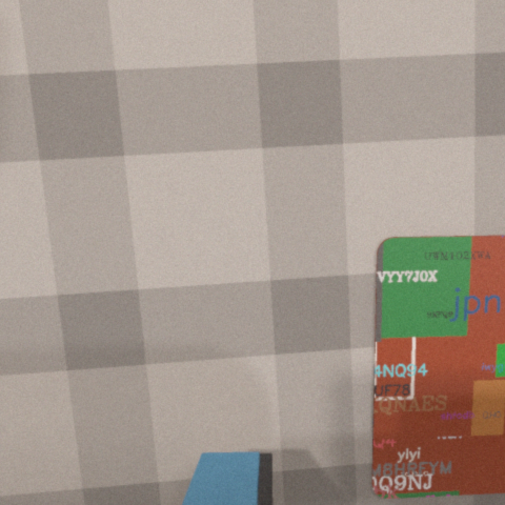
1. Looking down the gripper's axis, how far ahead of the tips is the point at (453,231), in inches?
about 0.9 in
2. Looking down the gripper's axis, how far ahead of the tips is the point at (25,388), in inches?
about 0.7 in
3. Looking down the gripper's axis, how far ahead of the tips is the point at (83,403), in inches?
about 0.7 in
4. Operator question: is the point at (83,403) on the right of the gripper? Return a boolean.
false
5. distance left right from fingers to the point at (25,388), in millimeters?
left 85 mm
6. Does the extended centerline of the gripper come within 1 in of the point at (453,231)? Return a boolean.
false
